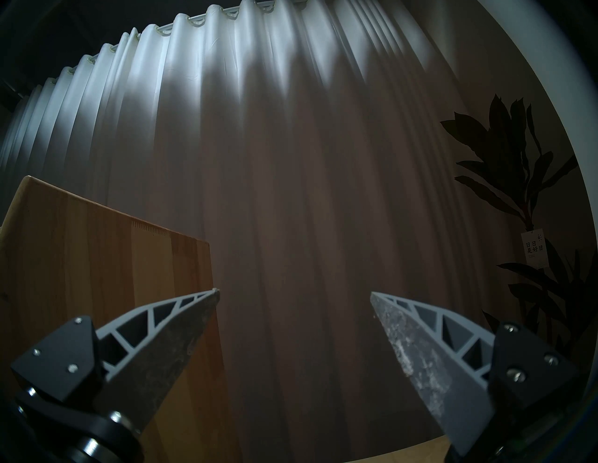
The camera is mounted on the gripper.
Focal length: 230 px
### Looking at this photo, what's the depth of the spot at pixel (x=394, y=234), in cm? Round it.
85 cm

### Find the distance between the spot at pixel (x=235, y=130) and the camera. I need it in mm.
1012 mm

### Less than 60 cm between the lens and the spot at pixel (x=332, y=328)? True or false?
false

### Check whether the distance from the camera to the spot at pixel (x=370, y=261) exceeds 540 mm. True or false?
true

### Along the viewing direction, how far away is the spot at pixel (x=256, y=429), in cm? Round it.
72 cm

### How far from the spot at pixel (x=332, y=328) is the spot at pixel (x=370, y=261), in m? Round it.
0.28 m

